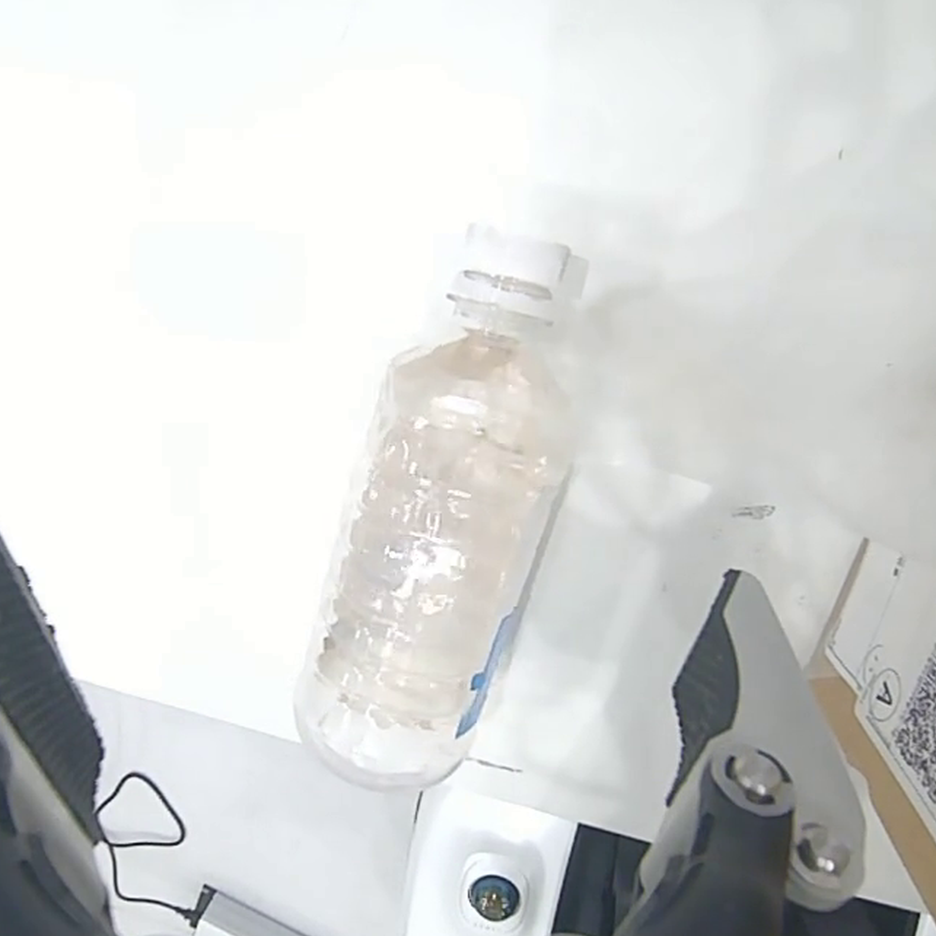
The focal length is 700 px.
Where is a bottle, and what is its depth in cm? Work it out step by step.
Pixel: (462, 474)
Opposite edges: (372, 786), (529, 240)
Size in pixels = sqrt((529 - 372)**2 + (786 - 240)**2) = 568 px
Physical size ~ 17.3 cm
Depth = focal length * physical size / size in pixels = 700 * 17.3 / 568 = 21.3 cm
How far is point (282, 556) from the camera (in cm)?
28.7
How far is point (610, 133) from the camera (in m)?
0.204
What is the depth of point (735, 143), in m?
0.197
